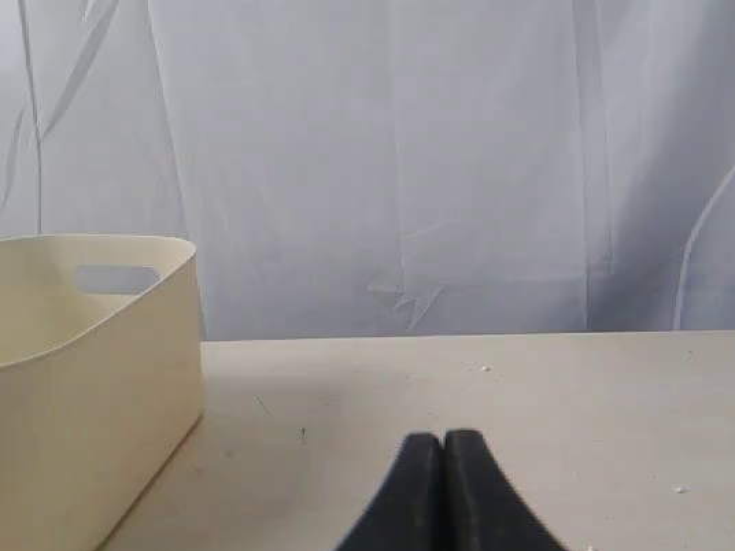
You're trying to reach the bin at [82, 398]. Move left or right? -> Left.
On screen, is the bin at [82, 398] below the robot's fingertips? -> No.
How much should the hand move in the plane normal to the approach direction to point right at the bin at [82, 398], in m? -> Left: 0.192 m / down: 0.106 m.
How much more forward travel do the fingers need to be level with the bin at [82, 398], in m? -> 0.232 m.
